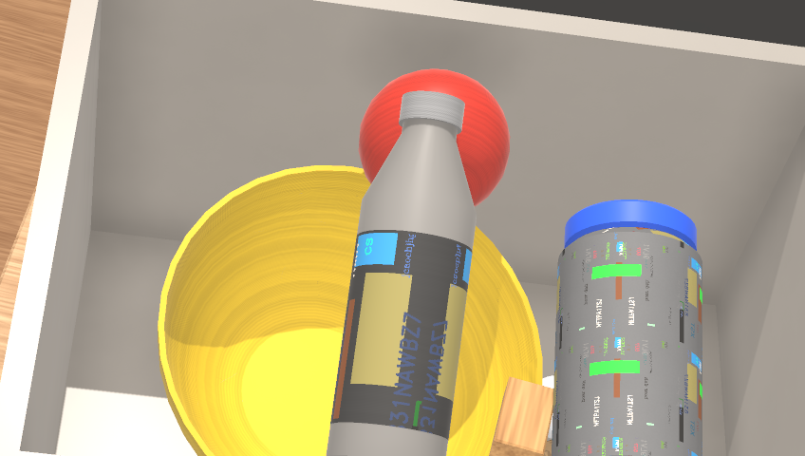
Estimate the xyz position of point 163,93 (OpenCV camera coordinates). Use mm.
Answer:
(-127, -71, 1068)

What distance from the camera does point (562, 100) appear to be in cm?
106.0

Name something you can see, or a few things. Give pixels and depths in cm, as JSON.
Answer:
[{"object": "jar", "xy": [628, 333], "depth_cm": 94.7}]

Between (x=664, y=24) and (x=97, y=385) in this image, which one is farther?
(x=664, y=24)

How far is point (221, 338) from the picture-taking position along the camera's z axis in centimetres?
103.3

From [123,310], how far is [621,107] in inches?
12.00

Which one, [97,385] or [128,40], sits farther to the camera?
[97,385]

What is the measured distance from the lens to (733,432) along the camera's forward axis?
1.134 m

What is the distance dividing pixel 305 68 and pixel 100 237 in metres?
0.193

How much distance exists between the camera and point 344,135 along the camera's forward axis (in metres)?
1.090

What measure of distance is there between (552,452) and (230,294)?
0.638 feet

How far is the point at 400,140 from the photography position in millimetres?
940

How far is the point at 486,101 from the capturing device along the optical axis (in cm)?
98.2

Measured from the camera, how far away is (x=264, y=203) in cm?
102.2

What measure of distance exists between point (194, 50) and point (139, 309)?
176 millimetres

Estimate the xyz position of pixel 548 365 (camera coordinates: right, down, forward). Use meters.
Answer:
(0.084, 0.079, 1.161)

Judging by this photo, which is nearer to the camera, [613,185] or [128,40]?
[128,40]

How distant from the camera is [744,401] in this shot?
3.671 ft
